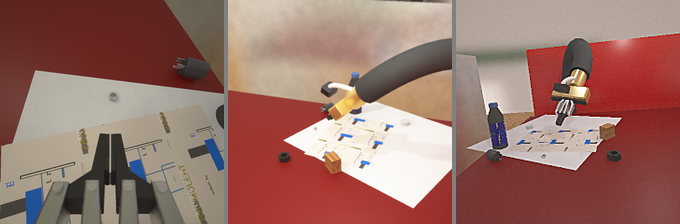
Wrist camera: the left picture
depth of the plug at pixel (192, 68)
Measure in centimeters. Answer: roughly 21.2 cm
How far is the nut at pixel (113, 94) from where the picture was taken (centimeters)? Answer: roughly 19.9 cm
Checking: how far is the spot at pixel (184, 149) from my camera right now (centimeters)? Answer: roughly 18.8 cm
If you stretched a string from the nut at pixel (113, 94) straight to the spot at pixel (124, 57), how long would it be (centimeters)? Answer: roughly 8.1 cm
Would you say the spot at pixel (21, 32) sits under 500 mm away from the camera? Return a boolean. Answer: true
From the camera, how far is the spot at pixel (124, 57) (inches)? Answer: roughly 9.2 in
